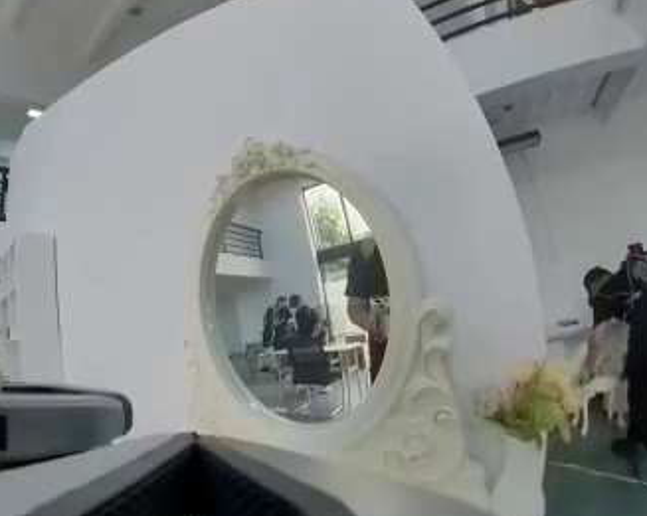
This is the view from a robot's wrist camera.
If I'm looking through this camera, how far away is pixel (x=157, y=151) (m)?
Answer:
0.914
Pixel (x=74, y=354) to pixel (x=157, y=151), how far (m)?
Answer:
1.095
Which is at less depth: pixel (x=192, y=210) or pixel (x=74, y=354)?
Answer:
pixel (x=192, y=210)
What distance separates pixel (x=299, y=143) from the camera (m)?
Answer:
0.675
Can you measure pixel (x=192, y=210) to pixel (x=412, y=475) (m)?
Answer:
0.835
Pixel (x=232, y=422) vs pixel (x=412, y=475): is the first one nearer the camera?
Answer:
no
